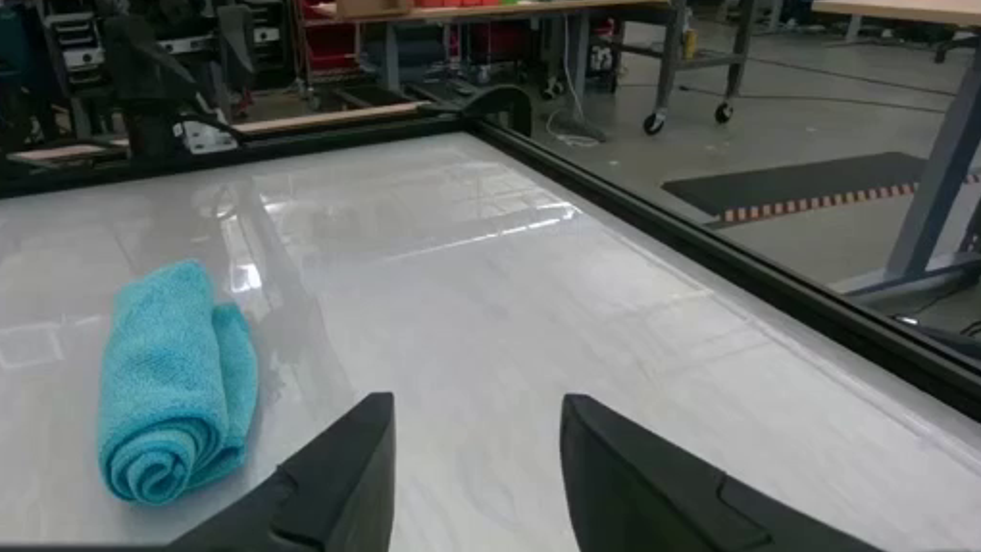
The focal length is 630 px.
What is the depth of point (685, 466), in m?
0.077
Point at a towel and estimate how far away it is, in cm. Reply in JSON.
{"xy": [179, 370], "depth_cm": 28.4}
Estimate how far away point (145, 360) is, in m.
0.286
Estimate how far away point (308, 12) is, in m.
2.884
